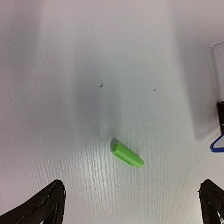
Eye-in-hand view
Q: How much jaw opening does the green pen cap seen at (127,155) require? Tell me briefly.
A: About 1.6 cm across.
